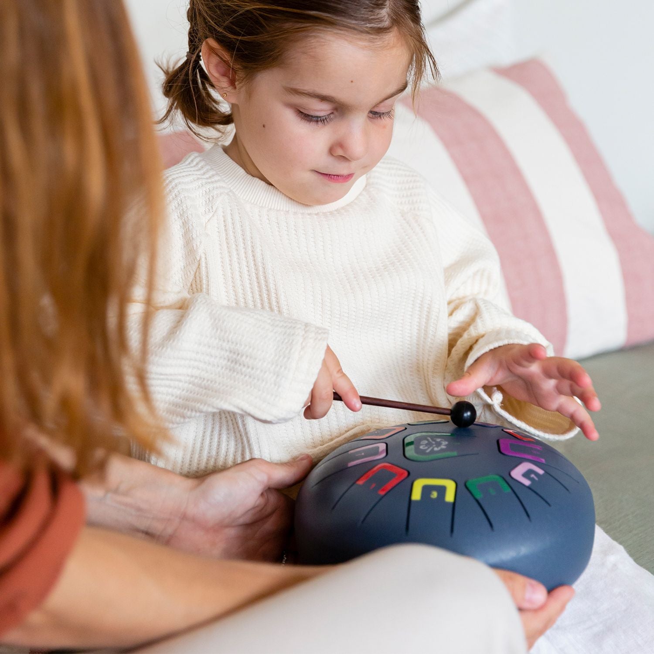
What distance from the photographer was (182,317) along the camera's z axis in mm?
825

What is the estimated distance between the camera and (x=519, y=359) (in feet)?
2.89

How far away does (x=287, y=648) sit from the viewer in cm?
49

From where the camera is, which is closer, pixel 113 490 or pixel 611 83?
pixel 113 490

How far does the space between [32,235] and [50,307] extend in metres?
0.07

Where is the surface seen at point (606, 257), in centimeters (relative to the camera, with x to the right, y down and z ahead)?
(52, -13, 138)

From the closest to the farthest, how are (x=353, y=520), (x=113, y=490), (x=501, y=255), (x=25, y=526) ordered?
1. (x=25, y=526)
2. (x=353, y=520)
3. (x=113, y=490)
4. (x=501, y=255)

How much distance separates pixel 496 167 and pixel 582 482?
30.0 inches

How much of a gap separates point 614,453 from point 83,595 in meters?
0.83

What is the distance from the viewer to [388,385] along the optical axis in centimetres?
97

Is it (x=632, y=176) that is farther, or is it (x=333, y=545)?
(x=632, y=176)

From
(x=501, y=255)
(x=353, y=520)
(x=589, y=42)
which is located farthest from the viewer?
(x=589, y=42)

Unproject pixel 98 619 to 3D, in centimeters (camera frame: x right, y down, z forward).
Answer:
(-16, 20, 51)

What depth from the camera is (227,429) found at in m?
0.90

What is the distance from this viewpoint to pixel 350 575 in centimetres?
54

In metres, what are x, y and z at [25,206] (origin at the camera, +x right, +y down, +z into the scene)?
(-0.18, -0.07, 0.45)

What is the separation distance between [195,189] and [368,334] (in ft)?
0.94

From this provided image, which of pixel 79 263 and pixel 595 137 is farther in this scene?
pixel 595 137

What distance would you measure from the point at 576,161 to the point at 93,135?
1168 mm

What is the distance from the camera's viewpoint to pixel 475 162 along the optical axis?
1340 millimetres

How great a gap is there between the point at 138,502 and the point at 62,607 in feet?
1.07

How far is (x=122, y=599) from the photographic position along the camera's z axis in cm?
52

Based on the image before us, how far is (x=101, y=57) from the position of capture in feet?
1.51
